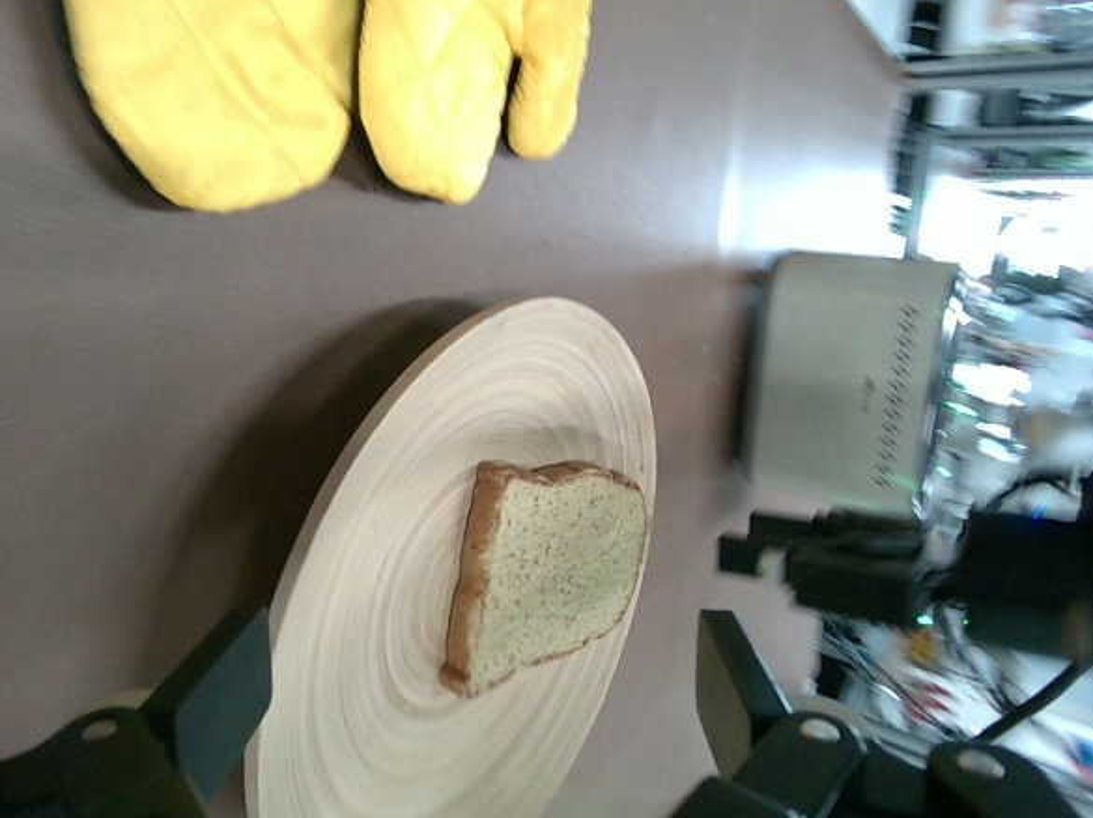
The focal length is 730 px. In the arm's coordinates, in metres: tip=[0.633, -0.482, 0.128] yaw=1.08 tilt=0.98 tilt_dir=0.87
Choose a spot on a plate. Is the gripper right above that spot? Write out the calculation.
Plate: at (533, 383)
Spot straight below the gripper: (163, 514)
Offset right in the image ≈ 0.181 m
Offset up in the image ≈ 0.005 m
Image right, in the arm's axes = (cos(yaw), sin(yaw)) = (cos(1.08), sin(1.08)) = (0.471, 0.882)
Image up, in the arm's axes = (-sin(yaw), cos(yaw)) = (-0.882, 0.471)
Move = offset right * image right + offset up * image up = 0.181 * (0.471, 0.882) + 0.005 * (-0.882, 0.471) = (0.081, 0.162) m
Target = tip + move = (0.633, -0.482) + (0.081, 0.162) = (0.714, -0.320) m
Distance to move = sqrt(0.081^2 + 0.162^2) = 0.181 m
Lined up (within 0.02 m)? 0.181 >= 0.02, so no
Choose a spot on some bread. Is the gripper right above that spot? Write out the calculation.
Bread: at (553, 546)
Spot straight below the gripper: (163, 514)
Offset right in the image ≈ 0.187 m
Offset up in the image ≈ -0.086 m
Image right, in the arm's axes = (cos(yaw), sin(yaw)) = (cos(1.08), sin(1.08)) = (0.471, 0.882)
Image up, in the arm's axes = (-sin(yaw), cos(yaw)) = (-0.882, 0.471)
Move = offset right * image right + offset up * image up = 0.187 * (0.471, 0.882) + (-0.086) * (-0.882, 0.471) = (0.164, 0.124) m
Target = tip + move = (0.633, -0.482) + (0.164, 0.124) = (0.797, -0.358) m
Distance to move = sqrt(0.164^2 + 0.124^2) = 0.206 m
Lined up (within 0.02 m)? 0.206 >= 0.02, so no
